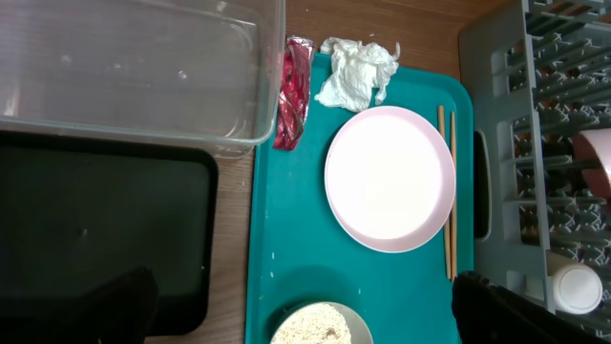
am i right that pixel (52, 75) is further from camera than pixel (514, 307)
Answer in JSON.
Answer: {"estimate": true}
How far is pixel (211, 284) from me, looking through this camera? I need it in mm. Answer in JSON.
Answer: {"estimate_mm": 348}
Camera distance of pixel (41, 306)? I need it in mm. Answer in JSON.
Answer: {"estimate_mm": 307}
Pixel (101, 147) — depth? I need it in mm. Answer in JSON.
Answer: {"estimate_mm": 331}
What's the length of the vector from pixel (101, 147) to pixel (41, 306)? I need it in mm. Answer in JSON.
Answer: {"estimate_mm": 168}
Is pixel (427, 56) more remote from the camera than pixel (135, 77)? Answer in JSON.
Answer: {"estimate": true}
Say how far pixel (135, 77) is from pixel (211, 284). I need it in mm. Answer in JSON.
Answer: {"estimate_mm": 249}
